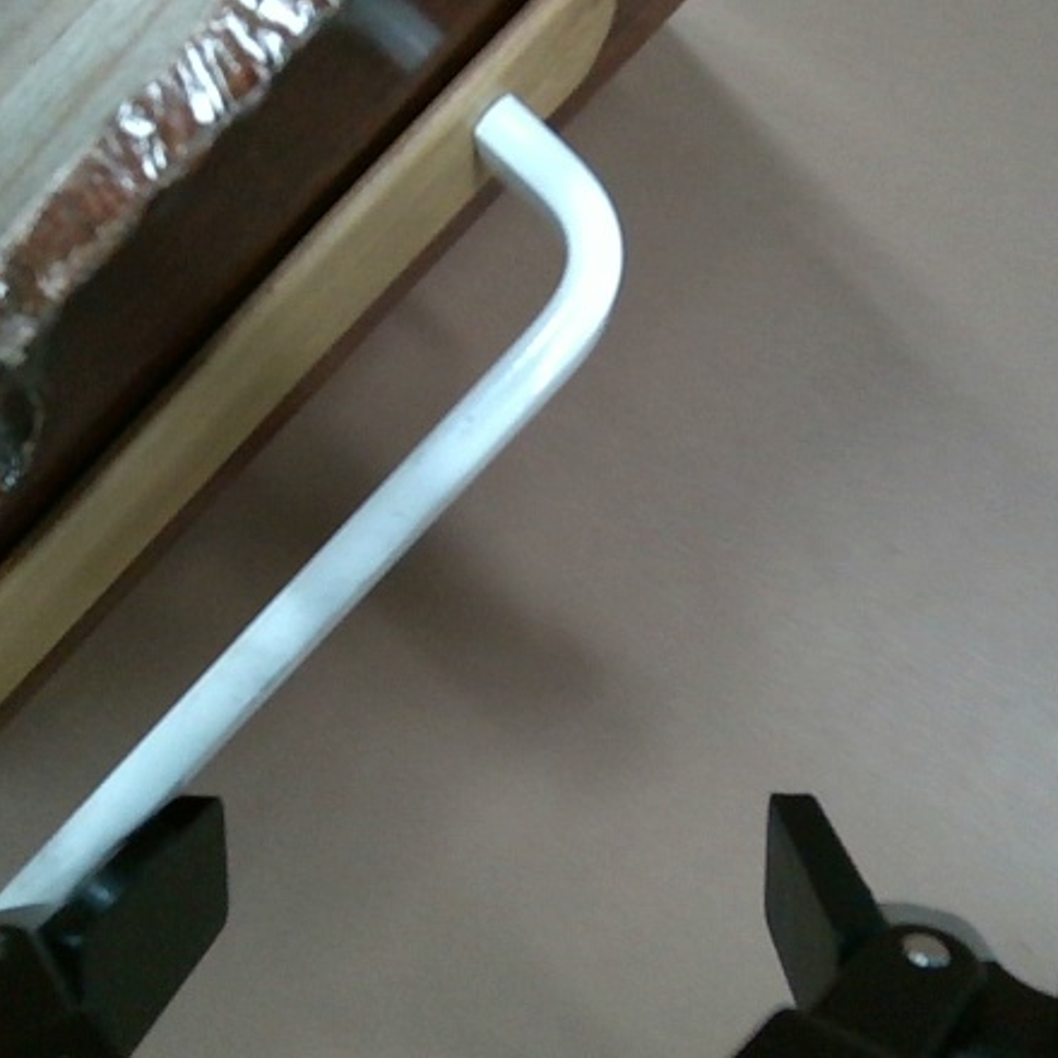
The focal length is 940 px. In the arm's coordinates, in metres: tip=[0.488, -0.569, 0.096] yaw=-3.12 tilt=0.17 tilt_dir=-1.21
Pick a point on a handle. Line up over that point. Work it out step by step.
Handle: pixel (525, 155)
Where the gripper would land: (536, 736)
Error right in the image ≈ 0.011 m
Error up in the image ≈ 0.108 m
Image right, in the arm's axes = (cos(yaw), sin(yaw)) = (cos(-3.12), sin(-3.12)) = (-1.000, -0.022)
Image up, in the arm's axes = (-sin(yaw), cos(yaw)) = (0.022, -1.000)
Move = error right × image right + error up × image up = 0.011 × (-1.000, -0.022) + 0.108 × (0.022, -1.000) = (-0.009, -0.108) m
New position = tip + move = (0.488, -0.569) + (-0.009, -0.108) = (0.479, -0.677) m
Distance to move = √((-0.009)² + (-0.108)²) = 0.108 m
Lined up to begin with (within 0.02 m)? 0.108 ≥ 0.02, so no
